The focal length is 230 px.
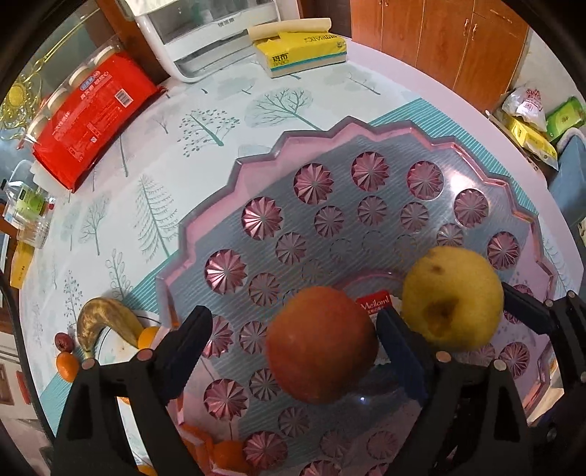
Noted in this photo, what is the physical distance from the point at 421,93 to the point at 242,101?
0.261 metres

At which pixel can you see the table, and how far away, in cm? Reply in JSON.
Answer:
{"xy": [227, 95], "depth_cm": 27.9}

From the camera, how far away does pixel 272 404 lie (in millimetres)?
122

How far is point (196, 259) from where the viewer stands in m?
0.126

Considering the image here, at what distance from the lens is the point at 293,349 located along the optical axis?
9.9 centimetres

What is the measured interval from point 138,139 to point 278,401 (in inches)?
16.54

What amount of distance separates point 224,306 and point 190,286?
0.026 m

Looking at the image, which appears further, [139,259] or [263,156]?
[139,259]

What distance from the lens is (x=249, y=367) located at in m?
0.130

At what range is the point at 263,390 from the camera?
0.126 meters

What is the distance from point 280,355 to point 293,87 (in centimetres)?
32.3

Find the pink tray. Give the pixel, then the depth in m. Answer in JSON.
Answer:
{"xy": [366, 126], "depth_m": 0.132}

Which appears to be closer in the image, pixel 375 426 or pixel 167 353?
pixel 167 353

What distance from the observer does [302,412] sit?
123 mm

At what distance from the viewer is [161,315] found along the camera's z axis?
0.361 ft

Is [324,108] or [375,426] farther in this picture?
[324,108]

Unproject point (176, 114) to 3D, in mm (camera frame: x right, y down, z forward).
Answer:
(-190, -223, 290)

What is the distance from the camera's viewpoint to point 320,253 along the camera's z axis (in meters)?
0.163

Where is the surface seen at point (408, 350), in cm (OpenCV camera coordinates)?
(4.6, 4.0, 7.3)
